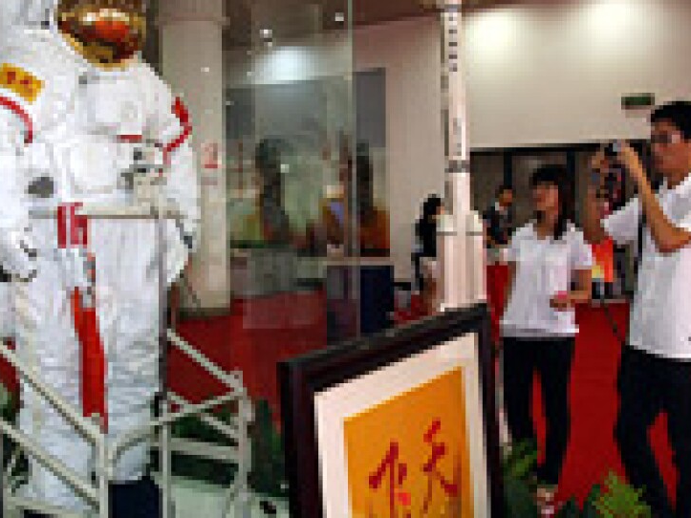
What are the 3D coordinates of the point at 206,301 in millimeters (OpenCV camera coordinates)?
(-493, 151, 2964)

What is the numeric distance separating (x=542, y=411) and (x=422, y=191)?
5069 millimetres

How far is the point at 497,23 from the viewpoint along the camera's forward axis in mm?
9831

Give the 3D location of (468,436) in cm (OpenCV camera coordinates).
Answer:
(14, 20, 95)

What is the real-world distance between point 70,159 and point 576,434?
3036 mm

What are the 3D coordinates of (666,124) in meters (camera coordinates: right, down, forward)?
(0.98, -0.41, 2.58)

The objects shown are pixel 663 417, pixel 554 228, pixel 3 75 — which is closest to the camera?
pixel 3 75

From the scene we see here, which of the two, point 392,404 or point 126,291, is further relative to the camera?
point 126,291

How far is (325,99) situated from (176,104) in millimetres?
861

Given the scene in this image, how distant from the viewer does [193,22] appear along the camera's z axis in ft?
8.90

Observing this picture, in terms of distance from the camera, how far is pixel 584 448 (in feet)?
13.3

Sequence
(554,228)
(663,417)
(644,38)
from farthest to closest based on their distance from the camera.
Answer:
(644,38) → (663,417) → (554,228)

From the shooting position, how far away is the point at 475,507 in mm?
945

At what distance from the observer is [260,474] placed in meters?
2.86

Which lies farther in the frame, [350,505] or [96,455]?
[96,455]

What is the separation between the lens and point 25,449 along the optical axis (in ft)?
7.24

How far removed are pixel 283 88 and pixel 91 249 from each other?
1209 mm

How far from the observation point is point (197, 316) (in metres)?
2.87

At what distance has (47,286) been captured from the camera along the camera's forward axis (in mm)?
2326

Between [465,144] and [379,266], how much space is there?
3.02 meters

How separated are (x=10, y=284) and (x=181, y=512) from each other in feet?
3.00

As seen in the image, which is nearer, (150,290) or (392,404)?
(392,404)

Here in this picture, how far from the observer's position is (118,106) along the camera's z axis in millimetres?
2402
